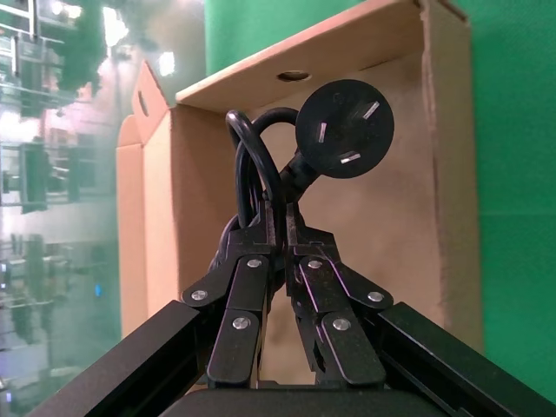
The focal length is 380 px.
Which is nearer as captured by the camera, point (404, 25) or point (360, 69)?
point (404, 25)

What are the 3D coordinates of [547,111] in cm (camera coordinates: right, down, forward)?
(11.2, -4.0, 16.3)

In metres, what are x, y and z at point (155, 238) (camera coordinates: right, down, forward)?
(-0.131, 0.032, 0.394)

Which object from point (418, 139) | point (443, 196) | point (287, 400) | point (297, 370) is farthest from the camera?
point (297, 370)

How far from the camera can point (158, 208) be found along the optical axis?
386 millimetres

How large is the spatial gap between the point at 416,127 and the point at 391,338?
0.423ft

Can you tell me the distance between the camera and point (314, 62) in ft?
0.697

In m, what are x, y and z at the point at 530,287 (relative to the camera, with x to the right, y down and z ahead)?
(0.109, 0.034, 0.168)

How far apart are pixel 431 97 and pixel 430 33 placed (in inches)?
0.99

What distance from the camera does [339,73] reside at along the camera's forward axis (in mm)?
226

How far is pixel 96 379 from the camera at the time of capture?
0.080 m

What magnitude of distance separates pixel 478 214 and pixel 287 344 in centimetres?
15.7

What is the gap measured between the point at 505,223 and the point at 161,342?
0.156m

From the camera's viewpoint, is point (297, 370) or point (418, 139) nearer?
point (418, 139)

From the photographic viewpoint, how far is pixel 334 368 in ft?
0.287

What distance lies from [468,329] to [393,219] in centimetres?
6.6

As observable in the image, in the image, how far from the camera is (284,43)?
0.197m

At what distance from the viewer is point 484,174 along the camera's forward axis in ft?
0.586

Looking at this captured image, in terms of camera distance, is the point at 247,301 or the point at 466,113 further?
the point at 466,113

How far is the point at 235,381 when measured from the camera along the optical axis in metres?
0.078

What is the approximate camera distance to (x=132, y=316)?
0.430m

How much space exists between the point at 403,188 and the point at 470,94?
2.15 inches

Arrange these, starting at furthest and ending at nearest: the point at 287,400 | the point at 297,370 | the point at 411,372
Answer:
the point at 297,370 > the point at 411,372 > the point at 287,400
